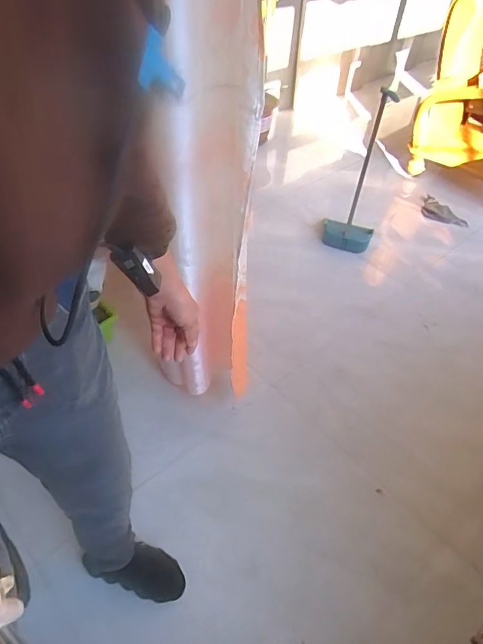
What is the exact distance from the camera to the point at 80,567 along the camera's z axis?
1045mm

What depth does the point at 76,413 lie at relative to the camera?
21.84 inches

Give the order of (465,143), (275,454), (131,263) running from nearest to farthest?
(131,263) → (275,454) → (465,143)

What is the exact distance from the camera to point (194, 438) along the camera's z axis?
126.0 cm

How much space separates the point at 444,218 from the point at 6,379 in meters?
1.992

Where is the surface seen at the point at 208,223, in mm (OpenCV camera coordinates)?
(-76, -229, 1042)

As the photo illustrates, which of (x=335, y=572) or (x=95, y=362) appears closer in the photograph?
(x=95, y=362)

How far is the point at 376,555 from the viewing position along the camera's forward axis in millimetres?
1083

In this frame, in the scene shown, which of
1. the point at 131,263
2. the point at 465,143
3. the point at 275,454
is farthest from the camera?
the point at 465,143

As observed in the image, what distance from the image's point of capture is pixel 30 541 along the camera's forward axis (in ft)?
3.435

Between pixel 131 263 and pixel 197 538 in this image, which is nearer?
pixel 131 263

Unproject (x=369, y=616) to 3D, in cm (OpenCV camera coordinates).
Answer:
(28.4, 65.4, 99.0)

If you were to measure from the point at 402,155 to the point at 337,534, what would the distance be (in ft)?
6.484

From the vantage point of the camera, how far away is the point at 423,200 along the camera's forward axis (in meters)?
2.114

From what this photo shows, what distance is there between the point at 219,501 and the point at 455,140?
1.907m

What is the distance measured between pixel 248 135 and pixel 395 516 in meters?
0.984

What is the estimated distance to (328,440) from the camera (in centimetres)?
128.0

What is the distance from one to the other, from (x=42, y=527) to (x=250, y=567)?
1.668ft

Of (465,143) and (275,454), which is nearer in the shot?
(275,454)

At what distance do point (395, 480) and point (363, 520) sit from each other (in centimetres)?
15.5

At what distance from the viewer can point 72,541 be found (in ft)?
3.533

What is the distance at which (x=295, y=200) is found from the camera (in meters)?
2.133

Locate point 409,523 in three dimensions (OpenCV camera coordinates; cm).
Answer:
(42.9, 51.3, 113.8)
